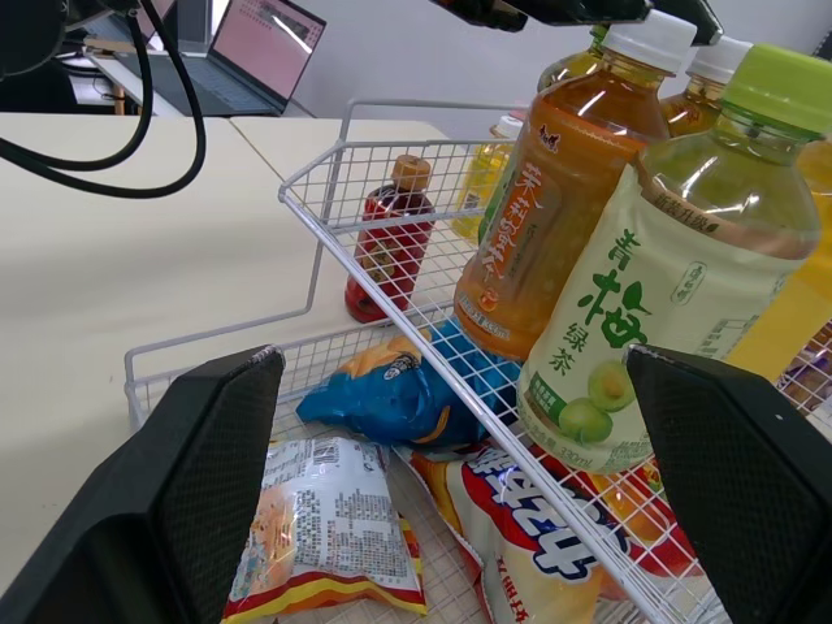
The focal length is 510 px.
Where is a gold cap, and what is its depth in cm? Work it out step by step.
Location: (411, 169)
Opposite edges: (394, 167), (428, 178)
Size in the image = √((428 - 394)² + (178 - 167)²) = 36 px
True size ≈ 2.9 cm
Depth = focal length × true size / size in the image = 510 × 2.9 / 36 = 41.1 cm
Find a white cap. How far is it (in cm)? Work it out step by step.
Location: (659, 42)
Opposite edges: (617, 23), (687, 51)
Size in the image = √((687 - 617)² + (51 - 23)²) = 75 px
True size ≈ 2.7 cm
Depth = focal length × true size / size in the image = 510 × 2.7 / 75 = 18.4 cm
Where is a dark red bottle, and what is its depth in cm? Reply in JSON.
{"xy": [388, 252], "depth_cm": 39.7}
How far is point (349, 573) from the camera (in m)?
0.255
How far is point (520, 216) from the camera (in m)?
0.212
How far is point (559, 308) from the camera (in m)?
0.201
